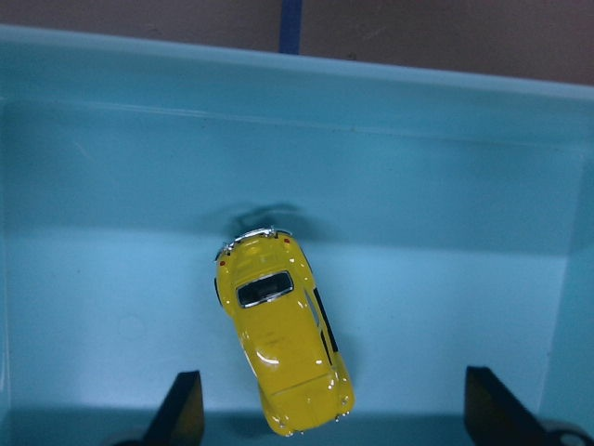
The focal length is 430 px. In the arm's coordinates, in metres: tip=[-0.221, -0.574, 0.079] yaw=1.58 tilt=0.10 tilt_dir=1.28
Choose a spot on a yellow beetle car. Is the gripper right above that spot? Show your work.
Yellow beetle car: pixel (264, 283)
Going straight down, the gripper lands at: (318, 342)
Gap right in the image ≈ -0.023 m
Gap up in the image ≈ 0.028 m
Image right, in the arm's axes = (cos(yaw), sin(yaw)) = (cos(1.58), sin(1.58)) = (-0.009, 1.000)
Image up, in the arm's axes = (-sin(yaw), cos(yaw)) = (-1.000, -0.009)
Move = gap right · image right + gap up · image up = -0.023 · (-0.009, 1.000) + 0.028 · (-1.000, -0.009) = (-0.028, -0.023) m
Target = tip + move = (-0.221, -0.574) + (-0.028, -0.023) = (-0.249, -0.597) m
Distance to move = √((-0.028)² + (-0.023)²) = 0.036 m
Lined up (within 0.02 m)? 0.036 ≥ 0.02, so no
